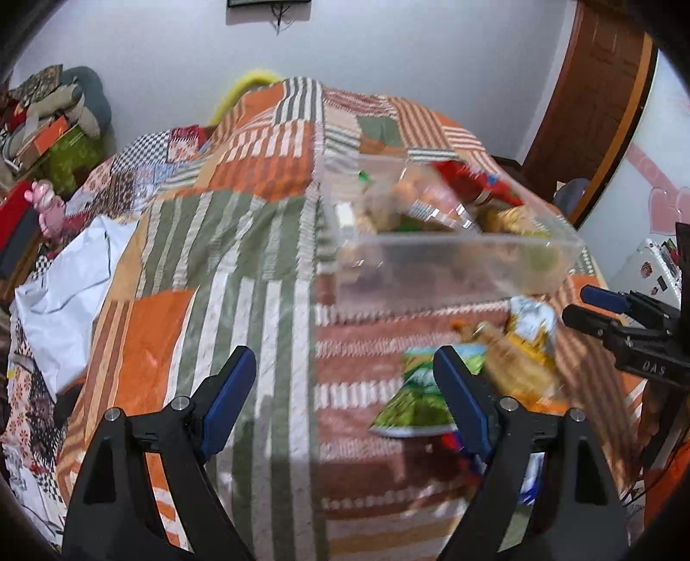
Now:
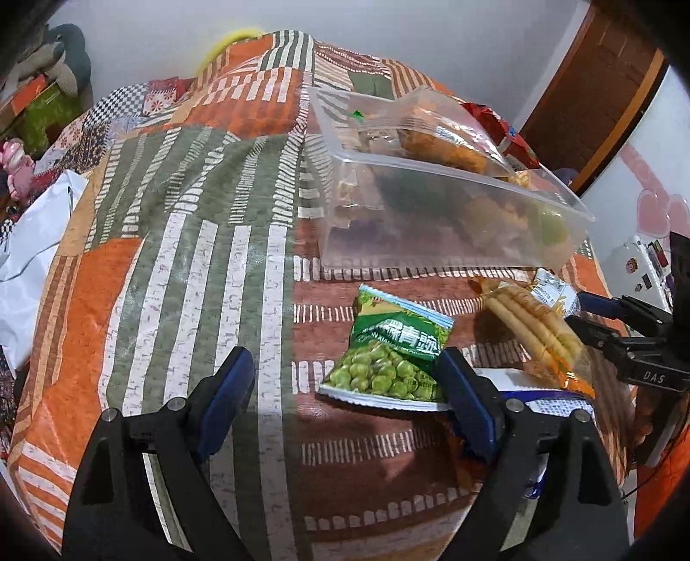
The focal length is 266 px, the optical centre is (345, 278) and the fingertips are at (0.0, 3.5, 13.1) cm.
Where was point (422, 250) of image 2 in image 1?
[419, 294]
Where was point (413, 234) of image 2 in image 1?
[411, 282]
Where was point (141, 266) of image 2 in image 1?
[194, 314]
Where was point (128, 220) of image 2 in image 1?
[177, 276]
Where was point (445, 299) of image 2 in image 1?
[436, 335]
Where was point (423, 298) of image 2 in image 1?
[418, 335]
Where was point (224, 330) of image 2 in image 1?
[264, 363]
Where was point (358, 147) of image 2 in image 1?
[362, 213]
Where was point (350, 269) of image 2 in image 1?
[360, 313]
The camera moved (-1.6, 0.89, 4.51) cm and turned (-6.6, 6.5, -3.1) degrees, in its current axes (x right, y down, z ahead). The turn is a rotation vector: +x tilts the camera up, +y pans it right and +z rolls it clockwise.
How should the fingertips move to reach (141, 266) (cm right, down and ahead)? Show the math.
Same point in image 1: (194, 314)
Lens distortion: too large to triangulate
Depth by eye ≈ 12.4 cm
Right of the camera ≈ -12.2 cm
Down from the camera ≈ -0.8 cm
From the fingertips = (right, down, depth) - fingertips = (-12.2, -0.8, 12.4) - (0.0, 3.5, 13.1) = (-12.2, -4.3, -0.7) cm
Between the fingers? no
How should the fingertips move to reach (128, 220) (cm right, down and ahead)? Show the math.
Same point in image 1: (177, 276)
Lens distortion: too large to triangulate
Depth by eye ≈ 14.5 cm
Right of the camera ≈ -16.1 cm
Down from the camera ≈ -4.3 cm
From the fingertips = (right, down, depth) - fingertips = (-16.1, -4.3, 14.5) - (0.0, 3.5, 13.1) = (-16.1, -7.8, 1.4) cm
Between the fingers? no
